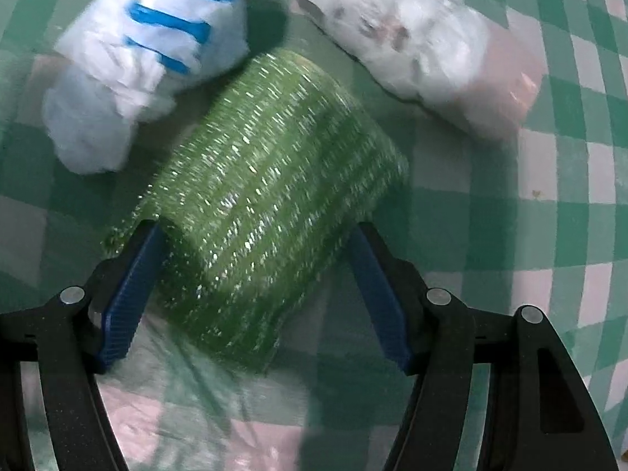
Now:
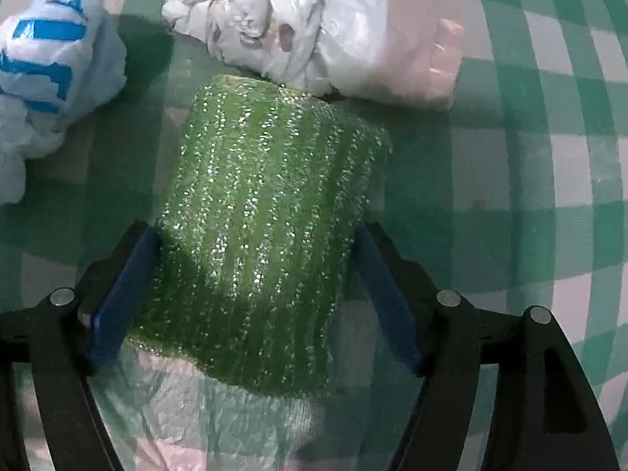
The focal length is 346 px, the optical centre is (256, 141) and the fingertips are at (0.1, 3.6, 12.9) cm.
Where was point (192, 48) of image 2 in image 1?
[306, 23]
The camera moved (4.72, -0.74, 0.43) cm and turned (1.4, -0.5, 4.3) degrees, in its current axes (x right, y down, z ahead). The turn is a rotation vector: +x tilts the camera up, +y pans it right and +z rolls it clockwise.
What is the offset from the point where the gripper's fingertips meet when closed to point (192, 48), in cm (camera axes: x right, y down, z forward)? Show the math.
In image 1: (306, 23)
Lens distortion: small
Corrected for the turn = (306, 23) rotated by (-1.4, 0.5, -4.3) degrees = (300, 29)
Disparity in x = 300 − 192 = 108 px
Pixels from centre = 300 − 256 = 44 px
Depth = (focal length × move right − pixels from centre × move ahead) ÷ disparity = (346 × 4.72 − 44 × 0.43) ÷ 108 = (1633.12 − 18.92) ÷ 108 = 1614.2 ÷ 108 = 14.9 cm
Right of the camera ≈ -2.9 cm
Down from the camera ≈ -4.1 cm
From the fingertips = (right, down, depth) − fingertips = (-2.9, -4.1, 14.9) − (0.1, 3.6, 12.9) = (-3.0, -7.7, 2.0) cm
Would the fingertips close on that exact spot? no
